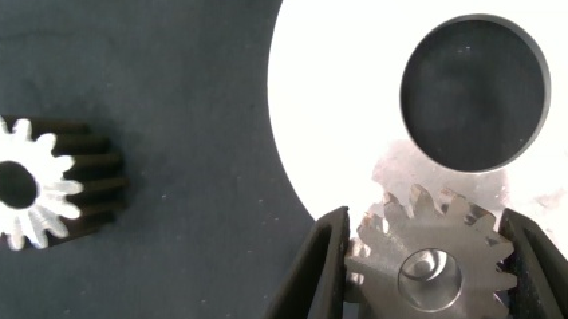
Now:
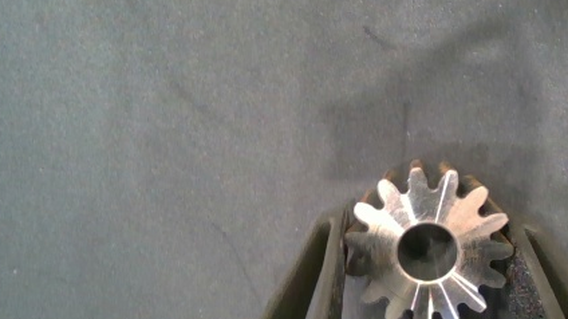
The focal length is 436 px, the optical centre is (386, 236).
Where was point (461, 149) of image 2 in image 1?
[85, 103]
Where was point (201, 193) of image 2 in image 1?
out of view
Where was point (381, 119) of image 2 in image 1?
[15, 101]
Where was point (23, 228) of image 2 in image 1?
out of view
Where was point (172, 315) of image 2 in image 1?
out of view
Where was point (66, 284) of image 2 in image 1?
out of view
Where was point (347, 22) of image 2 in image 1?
out of view
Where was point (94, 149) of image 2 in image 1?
out of view
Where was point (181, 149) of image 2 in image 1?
out of view
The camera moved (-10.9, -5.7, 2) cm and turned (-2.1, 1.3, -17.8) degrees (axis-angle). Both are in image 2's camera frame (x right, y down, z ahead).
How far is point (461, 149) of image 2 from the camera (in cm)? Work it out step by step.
Same point in image 1: (85, 103)
Lens distortion: small
Corrected for the turn = (85, 103) rotated by (2.1, -1.3, 17.8) degrees = (125, -7)
Disparity in x = 125 − 461 = -336 px
Pixels from centre = 125 − 386 = -261 px
Depth = (focal length × move right − pixels from centre × move ahead) ÷ disparity = (436 × (-10.9) − (-261) × 2) ÷ (-336) = (-4752.4 − (-522)) ÷ (-336) = -4230.4 ÷ (-336) = 12.6 cm
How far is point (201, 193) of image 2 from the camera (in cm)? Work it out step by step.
Same point in image 1: out of view, so can't triangulate
Depth by eye ≈ 13.3 cm
